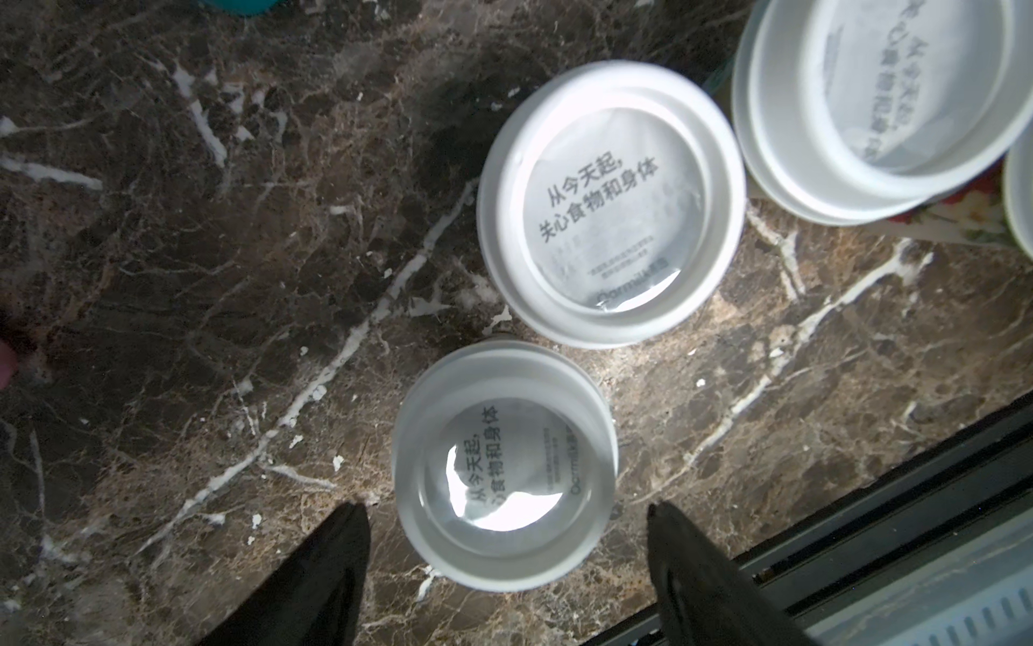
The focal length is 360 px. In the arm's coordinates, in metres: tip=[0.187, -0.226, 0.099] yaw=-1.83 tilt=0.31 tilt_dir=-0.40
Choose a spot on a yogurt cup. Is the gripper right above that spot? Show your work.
Yogurt cup: pixel (503, 438)
Going straight down, the gripper lands at: (505, 478)
Offset right in the picture ≈ 0.000 m
Offset up in the picture ≈ 0.013 m
Picture right, in the arm's axes = (cos(yaw), sin(yaw)) = (cos(-1.83), sin(-1.83)) = (-0.256, -0.967)
Picture up, in the arm's axes = (-sin(yaw), cos(yaw)) = (0.967, -0.256)
Move = offset right × picture right + offset up × picture up = 0.000 × (-0.256, -0.967) + 0.013 × (0.967, -0.256) = (0.013, -0.003) m
New position = tip + move = (0.187, -0.226) + (0.013, -0.003) = (0.200, -0.229) m
Distance to move = √(0.013² + (-0.003)²) = 0.013 m
Lined up (within 0.02 m)? 0.013 < 0.02, so yes
